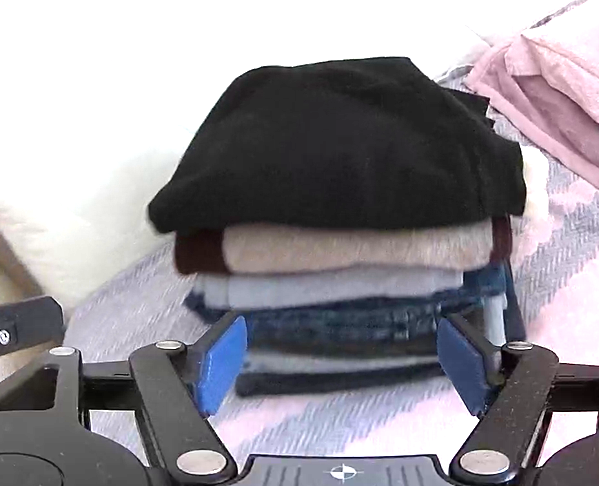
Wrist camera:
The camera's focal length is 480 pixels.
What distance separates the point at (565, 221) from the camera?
0.484 m

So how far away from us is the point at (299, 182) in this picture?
0.308 m

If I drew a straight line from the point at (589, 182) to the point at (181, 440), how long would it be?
0.578 m

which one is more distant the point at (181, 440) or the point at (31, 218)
The point at (31, 218)

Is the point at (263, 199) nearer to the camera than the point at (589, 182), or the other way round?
The point at (263, 199)

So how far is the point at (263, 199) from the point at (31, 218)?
0.428 m

